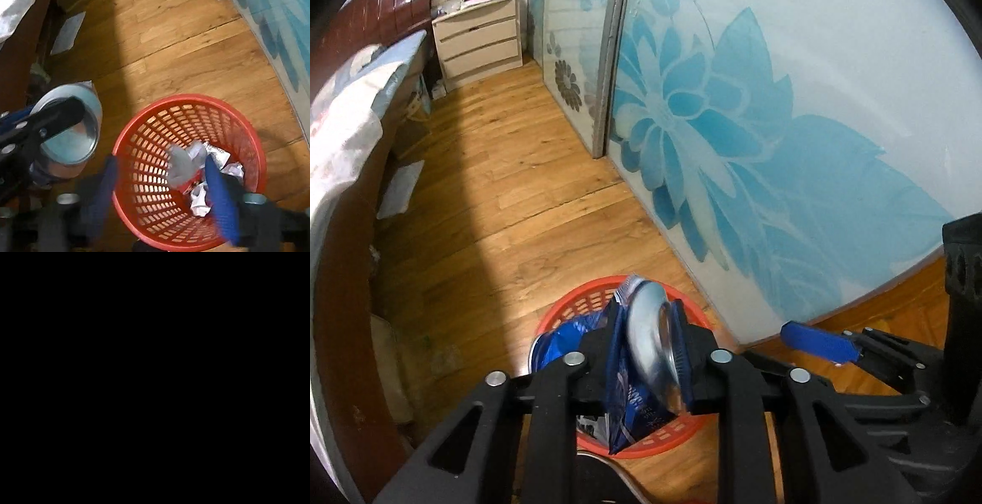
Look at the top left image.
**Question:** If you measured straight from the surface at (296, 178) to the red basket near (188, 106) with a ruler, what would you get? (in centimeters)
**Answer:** It comes to 35.2 centimetres.

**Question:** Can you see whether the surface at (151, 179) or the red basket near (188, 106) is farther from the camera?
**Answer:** The surface at (151, 179).

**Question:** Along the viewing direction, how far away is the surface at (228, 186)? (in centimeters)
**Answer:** I'd say 9.2 centimetres.

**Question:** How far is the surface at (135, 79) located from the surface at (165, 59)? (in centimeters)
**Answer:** My estimate is 12.8 centimetres.

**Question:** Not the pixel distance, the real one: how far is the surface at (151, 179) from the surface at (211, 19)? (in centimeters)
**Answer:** Straight line: 60.6 centimetres.

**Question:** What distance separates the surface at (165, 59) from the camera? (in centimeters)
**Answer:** Maybe 75.2 centimetres.

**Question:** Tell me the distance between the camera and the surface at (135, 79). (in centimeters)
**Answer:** Looks like 77.6 centimetres.

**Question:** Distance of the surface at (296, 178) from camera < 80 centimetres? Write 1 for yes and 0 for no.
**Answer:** 1

